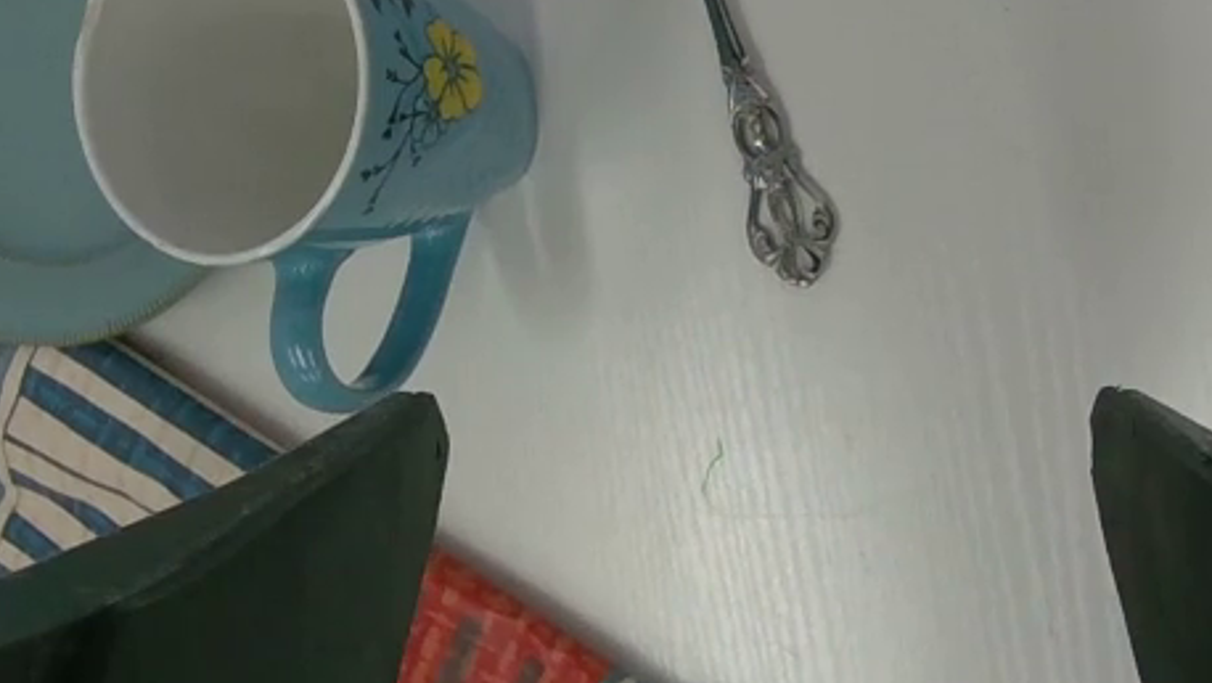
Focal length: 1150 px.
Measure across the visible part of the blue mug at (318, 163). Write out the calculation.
Actual span ~ 10.6 cm
Endpoints: (82, 26), (462, 246)
Apparent span = sqrt((462 - 82)**2 + (246 - 26)**2) = 439 px
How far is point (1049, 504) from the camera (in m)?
0.307
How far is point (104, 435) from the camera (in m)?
0.379
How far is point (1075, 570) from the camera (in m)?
0.306
